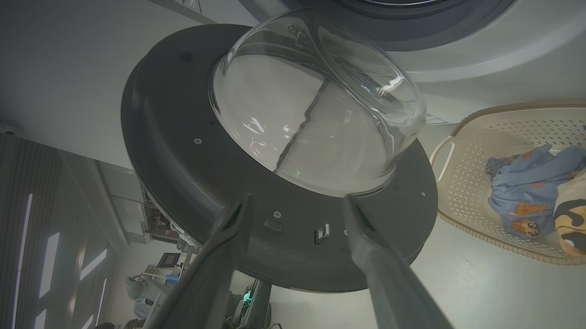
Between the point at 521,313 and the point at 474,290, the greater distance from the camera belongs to the point at 474,290.
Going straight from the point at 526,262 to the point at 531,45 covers 40.4 cm.
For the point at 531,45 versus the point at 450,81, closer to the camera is the point at 531,45.
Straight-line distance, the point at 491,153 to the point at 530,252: 21.6 cm.
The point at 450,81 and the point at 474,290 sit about 46.7 cm from each other.
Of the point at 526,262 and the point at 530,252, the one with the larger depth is the point at 526,262.
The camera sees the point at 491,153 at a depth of 47.3 cm.
